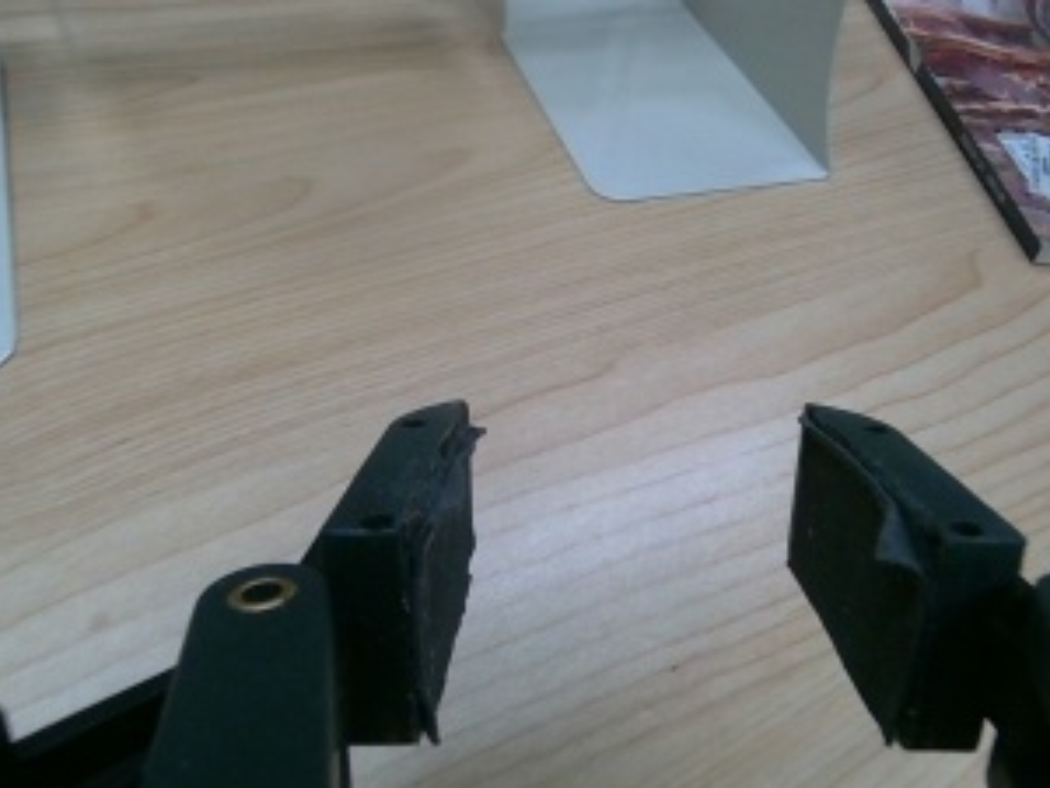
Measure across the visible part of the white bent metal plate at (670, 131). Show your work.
Actual size ≈ 9.6 cm
Edges: (540, 99), (824, 99)
Size in the image = 824 − 540 = 284 px
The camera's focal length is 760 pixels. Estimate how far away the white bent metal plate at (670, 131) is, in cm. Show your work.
Distance from the camera = focal length × actual size ÷ size in the image = 760 × 9.6 ÷ 284 = 25.7 cm
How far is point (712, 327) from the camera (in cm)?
20.4
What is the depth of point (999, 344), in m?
0.216
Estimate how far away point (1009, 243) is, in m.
0.247
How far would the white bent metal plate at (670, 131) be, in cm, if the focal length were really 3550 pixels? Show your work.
Distance from the camera = focal length × actual size ÷ size in the image = 3550 × 9.6 ÷ 284 = 120.0 cm
